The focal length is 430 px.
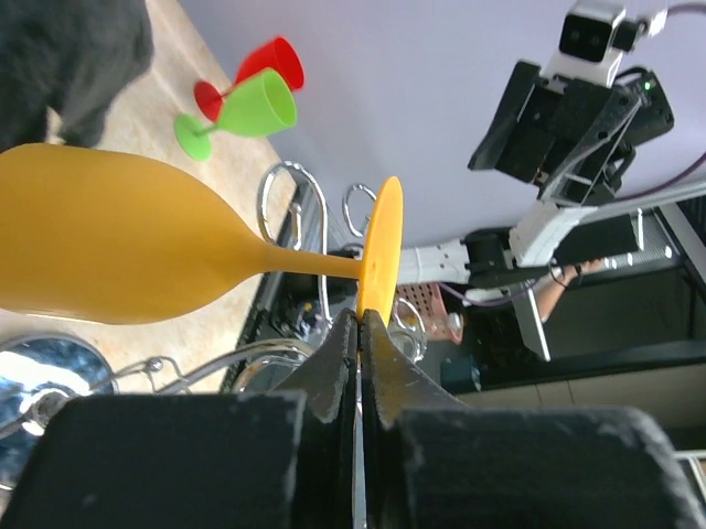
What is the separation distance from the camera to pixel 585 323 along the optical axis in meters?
4.06

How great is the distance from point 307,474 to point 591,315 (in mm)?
4620

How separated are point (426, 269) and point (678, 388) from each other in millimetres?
3966

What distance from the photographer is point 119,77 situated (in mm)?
418

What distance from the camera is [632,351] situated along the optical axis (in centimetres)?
375.6

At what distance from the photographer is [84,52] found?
323 millimetres

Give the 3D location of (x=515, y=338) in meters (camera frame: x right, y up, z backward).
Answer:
(1.492, -0.701, -4.082)

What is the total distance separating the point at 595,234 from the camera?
1095 millimetres

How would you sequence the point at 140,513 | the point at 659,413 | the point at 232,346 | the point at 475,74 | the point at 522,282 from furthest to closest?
1. the point at 659,413
2. the point at 475,74
3. the point at 522,282
4. the point at 232,346
5. the point at 140,513

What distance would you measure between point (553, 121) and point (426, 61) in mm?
453

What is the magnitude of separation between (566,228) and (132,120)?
619 millimetres

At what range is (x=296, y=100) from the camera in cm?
86.9

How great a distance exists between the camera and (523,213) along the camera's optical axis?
3.332 ft

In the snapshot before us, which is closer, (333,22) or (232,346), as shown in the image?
(232,346)

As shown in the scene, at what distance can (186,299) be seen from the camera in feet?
0.57

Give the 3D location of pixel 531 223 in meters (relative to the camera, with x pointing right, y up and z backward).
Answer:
(0.259, 0.063, -0.645)

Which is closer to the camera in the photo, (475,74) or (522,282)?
(522,282)
